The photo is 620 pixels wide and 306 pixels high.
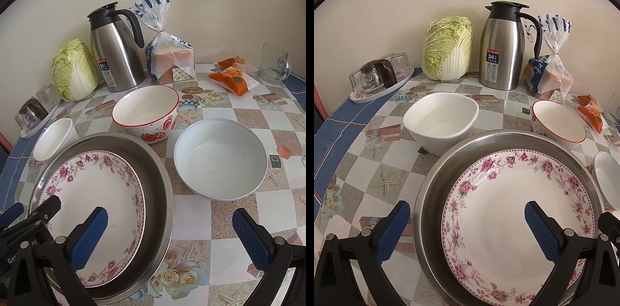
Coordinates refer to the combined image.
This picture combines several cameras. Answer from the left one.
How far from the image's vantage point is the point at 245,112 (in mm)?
260

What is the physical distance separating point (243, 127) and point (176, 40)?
0.992ft

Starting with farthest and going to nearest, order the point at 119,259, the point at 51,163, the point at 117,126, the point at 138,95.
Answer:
the point at 117,126, the point at 138,95, the point at 51,163, the point at 119,259

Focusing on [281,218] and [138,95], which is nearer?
[281,218]

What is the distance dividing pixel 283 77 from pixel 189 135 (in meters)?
0.37

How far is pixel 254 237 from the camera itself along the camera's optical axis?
6.2cm

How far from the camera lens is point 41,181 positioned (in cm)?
20.2

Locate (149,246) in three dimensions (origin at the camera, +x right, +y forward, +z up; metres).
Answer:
(-0.005, 0.119, -0.085)

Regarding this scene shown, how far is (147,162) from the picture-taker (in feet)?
0.59

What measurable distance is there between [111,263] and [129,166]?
11.6 cm

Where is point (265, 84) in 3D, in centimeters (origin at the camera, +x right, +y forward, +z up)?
(31.6, 31.0, 21.0)

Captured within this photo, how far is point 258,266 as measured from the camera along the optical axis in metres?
0.05

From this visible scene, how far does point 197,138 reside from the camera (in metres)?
0.20

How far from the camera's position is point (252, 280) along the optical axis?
99mm

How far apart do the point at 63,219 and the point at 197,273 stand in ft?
0.67

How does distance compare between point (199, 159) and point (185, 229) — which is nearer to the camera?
point (185, 229)

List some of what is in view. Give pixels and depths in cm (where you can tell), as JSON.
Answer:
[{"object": "red-rimmed strawberry bowl", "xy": [146, 114], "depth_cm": 31.0}, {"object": "glass jug", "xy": [273, 65]}, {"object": "pale round bowl", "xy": [220, 158], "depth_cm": 19.5}]

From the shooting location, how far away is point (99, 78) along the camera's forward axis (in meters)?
0.48
